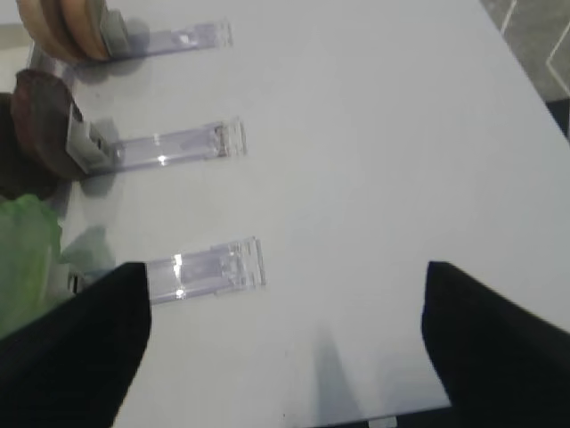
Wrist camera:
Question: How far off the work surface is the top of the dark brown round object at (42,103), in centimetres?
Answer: about 9.4 centimetres

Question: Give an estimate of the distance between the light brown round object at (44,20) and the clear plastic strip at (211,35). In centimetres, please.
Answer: about 15.9 centimetres

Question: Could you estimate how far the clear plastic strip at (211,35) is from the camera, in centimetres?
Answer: about 47.0 centimetres

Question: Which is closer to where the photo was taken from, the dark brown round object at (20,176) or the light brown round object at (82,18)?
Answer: the dark brown round object

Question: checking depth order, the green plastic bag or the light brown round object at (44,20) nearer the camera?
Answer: the green plastic bag

